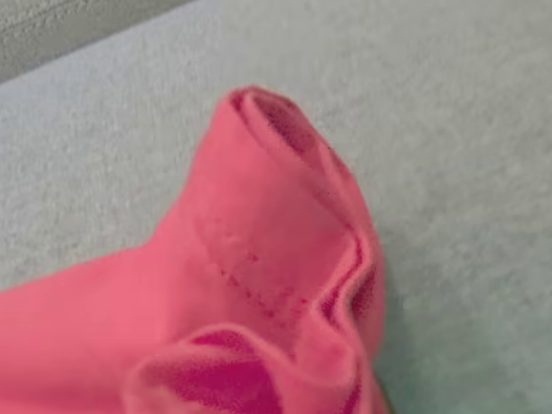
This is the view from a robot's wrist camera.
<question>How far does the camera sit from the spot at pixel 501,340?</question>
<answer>around 11.6 centimeters</answer>
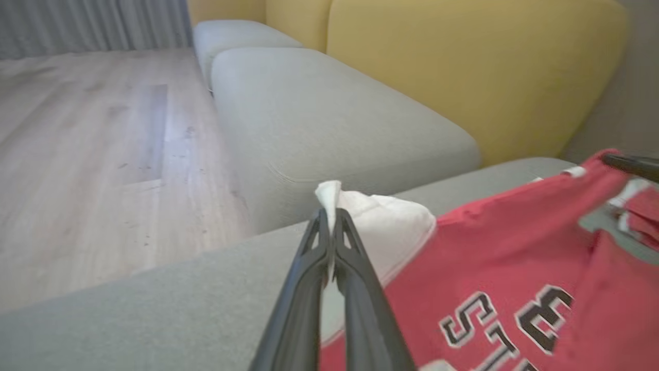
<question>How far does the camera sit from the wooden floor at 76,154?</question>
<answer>around 102.5 centimeters</answer>
